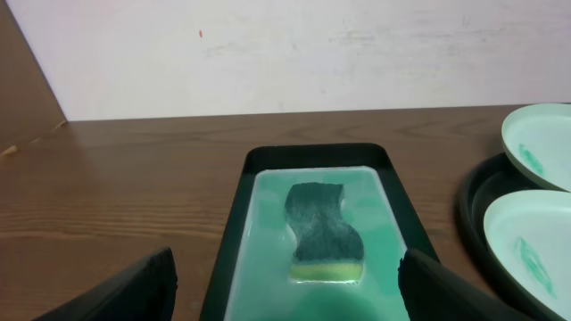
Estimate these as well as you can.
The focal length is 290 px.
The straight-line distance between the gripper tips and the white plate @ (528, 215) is 34 cm.
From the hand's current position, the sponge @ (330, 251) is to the right.
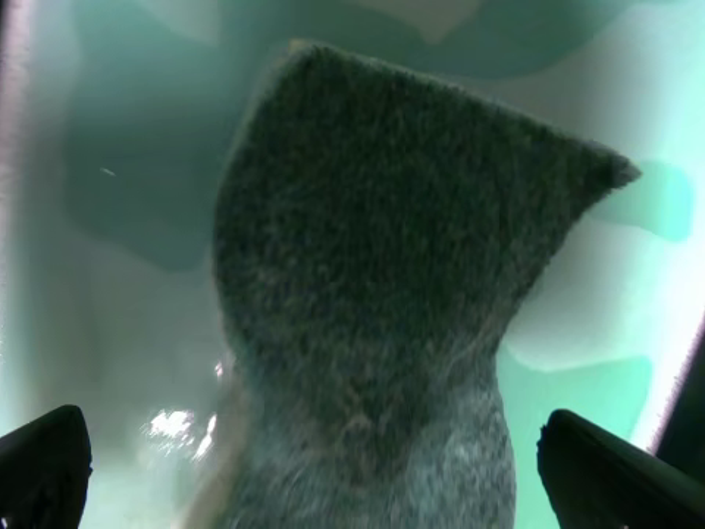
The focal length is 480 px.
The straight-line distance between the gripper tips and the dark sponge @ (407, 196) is 5 cm.
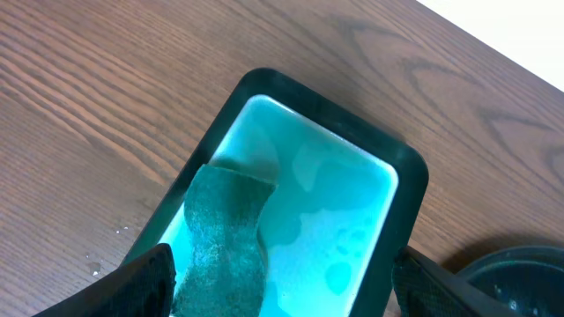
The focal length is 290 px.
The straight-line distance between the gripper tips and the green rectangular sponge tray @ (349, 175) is 19 cm.
